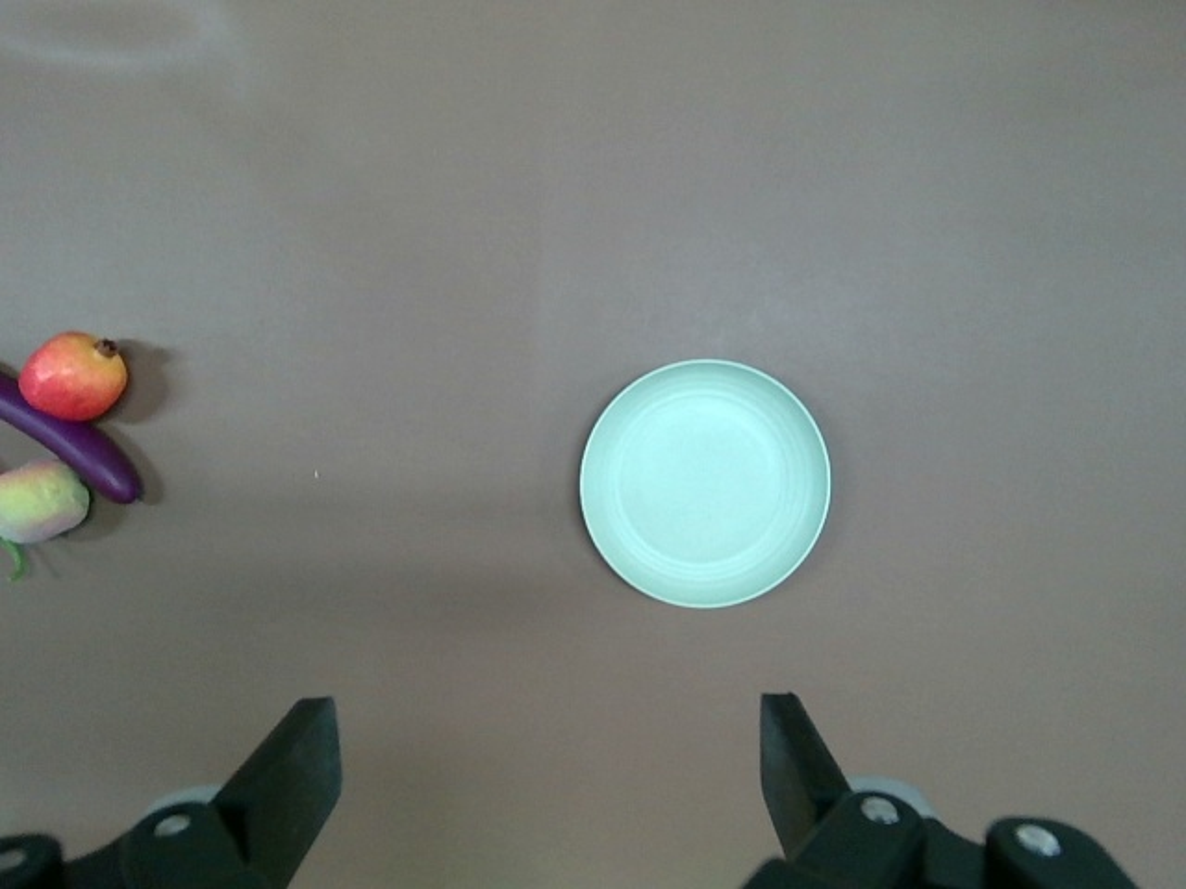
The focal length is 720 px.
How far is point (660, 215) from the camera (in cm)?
65.0
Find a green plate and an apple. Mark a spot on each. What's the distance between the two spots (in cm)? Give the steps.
Green plate: at (706, 473), depth ≈ 66.2 cm
Apple: at (76, 375), depth ≈ 62.4 cm
Gap across the image ≈ 56.5 cm
Depth gap = 66.2 - 62.4 = 3.8 cm
Total distance = √(gap across the image² + depth gap²) = √(56.5² + 3.8²) = 56.6 cm
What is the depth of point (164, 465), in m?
0.688
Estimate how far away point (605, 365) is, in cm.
66.3
